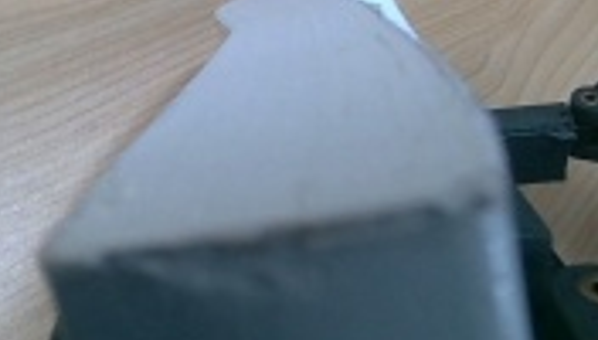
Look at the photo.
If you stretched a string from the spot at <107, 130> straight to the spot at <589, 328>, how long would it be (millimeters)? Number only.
140
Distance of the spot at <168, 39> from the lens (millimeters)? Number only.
211
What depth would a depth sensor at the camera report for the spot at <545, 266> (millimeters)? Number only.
86
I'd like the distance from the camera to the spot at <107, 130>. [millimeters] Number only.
188
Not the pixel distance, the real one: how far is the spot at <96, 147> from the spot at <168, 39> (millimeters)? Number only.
44
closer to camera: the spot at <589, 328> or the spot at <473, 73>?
spot at <589, 328>
